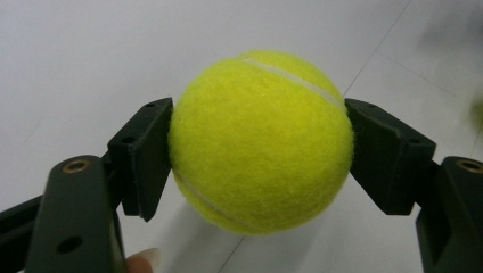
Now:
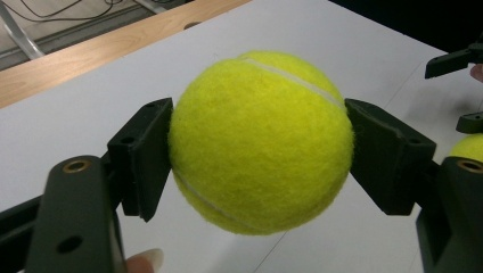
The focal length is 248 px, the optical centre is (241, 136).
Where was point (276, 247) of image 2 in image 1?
[229, 260]
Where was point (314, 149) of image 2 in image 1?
moved
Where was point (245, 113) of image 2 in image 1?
moved
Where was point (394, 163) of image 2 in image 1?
on the gripper
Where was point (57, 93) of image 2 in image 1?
out of view
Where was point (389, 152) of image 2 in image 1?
on the gripper
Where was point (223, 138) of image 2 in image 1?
moved
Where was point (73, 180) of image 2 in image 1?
on the gripper
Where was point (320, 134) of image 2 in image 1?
moved
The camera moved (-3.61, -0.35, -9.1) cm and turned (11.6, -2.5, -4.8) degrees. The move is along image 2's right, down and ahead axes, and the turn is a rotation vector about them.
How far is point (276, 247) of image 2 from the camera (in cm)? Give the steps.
Match in image 1: (229, 260)
Lens distortion: small
Corrected for the turn = (229, 260) rotated by (-11.6, 2.5, 4.8) degrees = (225, 329)
Parallax in y = 329 − 247 = 82 px
Pixels from centre = 329 − 136 = 193 px
Depth = (focal length × move down − pixels from centre × move ahead) / parallax = (248 × (-0.35) − 193 × (-9.1)) / 82 = (-86.8 − (-1756.3)) / 82 = 1669.5 / 82 = 20.4 cm
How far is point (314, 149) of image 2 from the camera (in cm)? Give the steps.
Match in image 1: it moved, so can't triangulate
Estimated depth ≈ 7.7 cm
